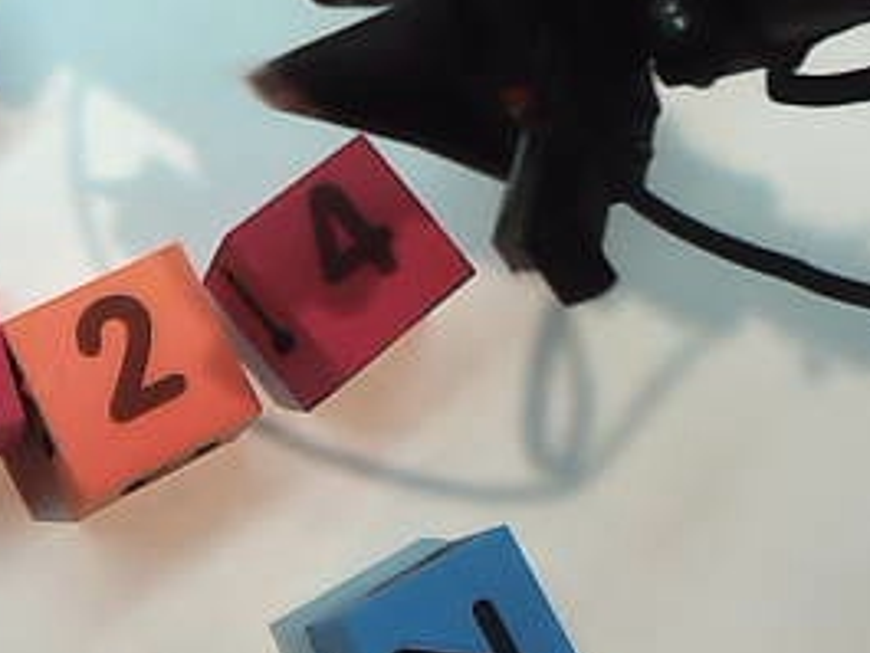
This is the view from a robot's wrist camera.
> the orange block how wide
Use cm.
5.4 centimeters
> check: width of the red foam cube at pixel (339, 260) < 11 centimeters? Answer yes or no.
Yes
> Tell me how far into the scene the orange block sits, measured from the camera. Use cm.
37.9 centimeters
